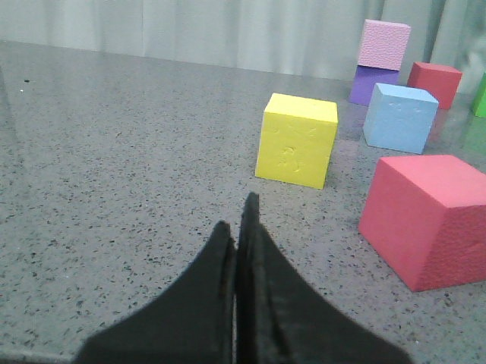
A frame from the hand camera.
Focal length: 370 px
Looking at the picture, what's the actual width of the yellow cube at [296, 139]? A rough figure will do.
6 cm.
